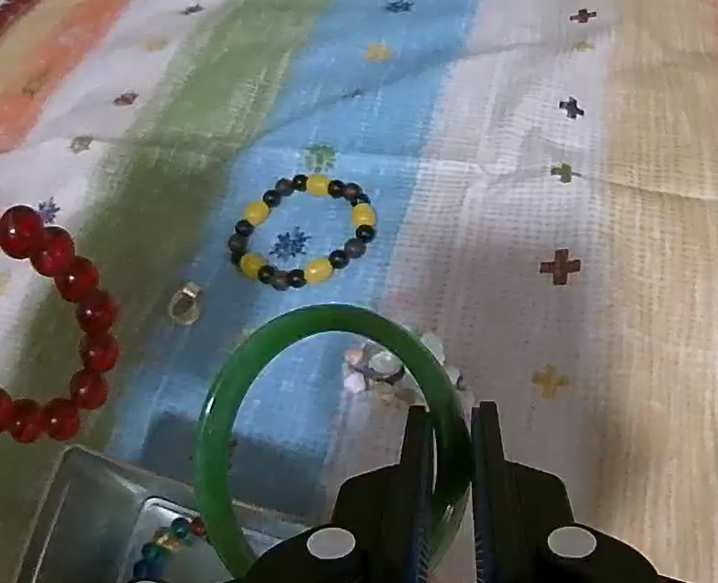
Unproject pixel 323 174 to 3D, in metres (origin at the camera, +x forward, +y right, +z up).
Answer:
(0.343, -0.021, 0.066)

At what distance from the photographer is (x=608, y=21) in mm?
381

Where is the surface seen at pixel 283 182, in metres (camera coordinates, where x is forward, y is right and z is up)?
(0.346, -0.044, 0.062)

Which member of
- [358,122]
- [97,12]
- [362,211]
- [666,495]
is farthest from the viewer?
[97,12]

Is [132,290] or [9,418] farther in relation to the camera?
[132,290]

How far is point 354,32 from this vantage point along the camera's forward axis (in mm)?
422

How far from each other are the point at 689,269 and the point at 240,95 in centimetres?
30.7

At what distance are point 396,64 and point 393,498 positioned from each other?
356 millimetres

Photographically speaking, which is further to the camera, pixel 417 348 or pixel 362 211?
pixel 362 211

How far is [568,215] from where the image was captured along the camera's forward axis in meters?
0.30

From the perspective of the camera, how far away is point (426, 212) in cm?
31.5

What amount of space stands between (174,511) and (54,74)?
1.359 feet

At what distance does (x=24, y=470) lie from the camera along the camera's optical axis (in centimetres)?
27.0

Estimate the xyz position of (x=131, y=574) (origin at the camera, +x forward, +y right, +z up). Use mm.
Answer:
(234, -104, -122)

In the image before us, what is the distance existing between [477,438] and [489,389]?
0.503ft

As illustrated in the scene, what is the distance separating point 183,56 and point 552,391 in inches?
14.74

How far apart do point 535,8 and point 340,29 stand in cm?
14.7

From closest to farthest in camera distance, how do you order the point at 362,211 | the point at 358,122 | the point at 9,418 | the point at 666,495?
the point at 9,418 → the point at 666,495 → the point at 362,211 → the point at 358,122

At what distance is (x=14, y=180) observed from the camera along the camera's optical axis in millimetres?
396

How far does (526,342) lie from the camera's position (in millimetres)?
264

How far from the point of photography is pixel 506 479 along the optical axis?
3.65 inches

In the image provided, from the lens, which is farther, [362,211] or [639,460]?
[362,211]

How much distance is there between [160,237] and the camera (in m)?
0.34
